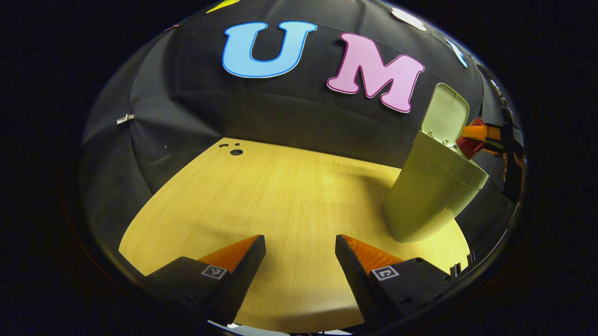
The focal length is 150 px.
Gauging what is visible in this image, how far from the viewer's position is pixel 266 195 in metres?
0.41

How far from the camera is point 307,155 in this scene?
25.62 inches

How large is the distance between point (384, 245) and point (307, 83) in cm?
61.7

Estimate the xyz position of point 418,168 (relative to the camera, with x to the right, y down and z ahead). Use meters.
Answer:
(0.285, -0.009, 0.272)

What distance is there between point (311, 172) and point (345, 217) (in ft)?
0.75

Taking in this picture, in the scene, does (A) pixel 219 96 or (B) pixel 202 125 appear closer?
(A) pixel 219 96

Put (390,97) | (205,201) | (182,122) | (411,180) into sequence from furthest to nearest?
1. (182,122)
2. (390,97)
3. (205,201)
4. (411,180)

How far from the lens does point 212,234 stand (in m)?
0.26

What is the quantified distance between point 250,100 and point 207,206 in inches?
17.51

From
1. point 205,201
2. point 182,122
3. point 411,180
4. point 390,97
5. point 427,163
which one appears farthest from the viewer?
point 182,122

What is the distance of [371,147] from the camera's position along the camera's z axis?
585mm

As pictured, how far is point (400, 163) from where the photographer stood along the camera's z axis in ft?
1.94

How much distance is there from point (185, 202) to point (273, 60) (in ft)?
1.86

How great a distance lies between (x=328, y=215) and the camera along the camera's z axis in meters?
0.38

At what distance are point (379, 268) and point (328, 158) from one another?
607mm

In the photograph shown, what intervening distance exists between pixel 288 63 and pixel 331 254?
2.098 feet

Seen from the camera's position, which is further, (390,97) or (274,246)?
(390,97)

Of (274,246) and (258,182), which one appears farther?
(258,182)

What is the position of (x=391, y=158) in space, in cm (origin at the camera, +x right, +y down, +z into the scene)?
(42.0, -6.8, 58.7)

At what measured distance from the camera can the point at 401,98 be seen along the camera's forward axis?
0.41m

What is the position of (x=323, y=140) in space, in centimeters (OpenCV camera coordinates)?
(10.1, -15.3, 61.2)

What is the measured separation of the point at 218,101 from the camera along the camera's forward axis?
47.7 cm

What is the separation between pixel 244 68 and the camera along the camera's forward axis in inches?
14.88
